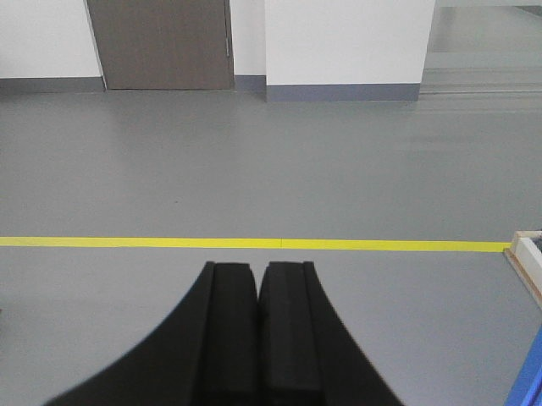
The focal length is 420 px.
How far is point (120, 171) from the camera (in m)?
1.99
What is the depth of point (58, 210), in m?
1.73
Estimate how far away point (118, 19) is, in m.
2.73
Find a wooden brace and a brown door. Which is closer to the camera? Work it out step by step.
Wooden brace: at (527, 263), depth ≈ 130.3 cm
Brown door: at (162, 42), depth ≈ 279.4 cm
Depths: 130.3 < 279.4
Closer to the camera: wooden brace
